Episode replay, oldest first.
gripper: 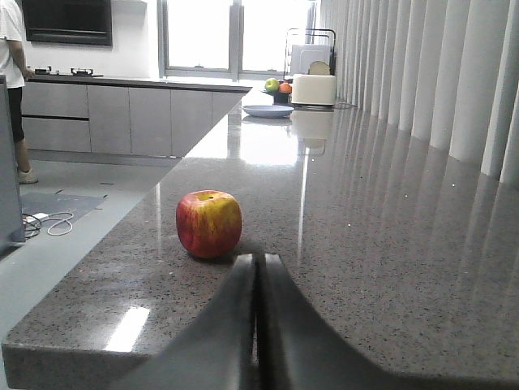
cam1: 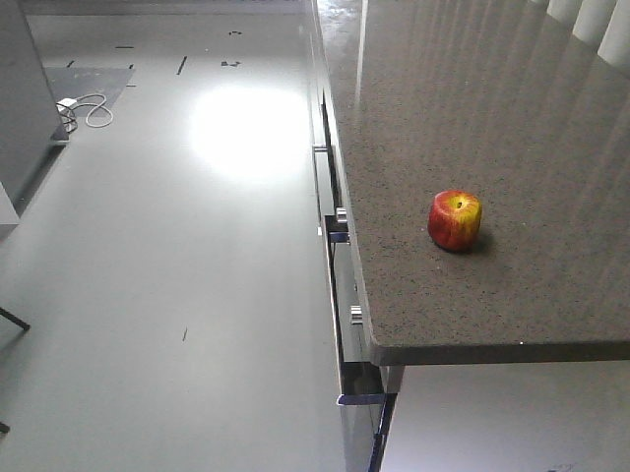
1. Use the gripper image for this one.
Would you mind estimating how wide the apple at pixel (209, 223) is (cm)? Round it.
Looks like 7 cm.
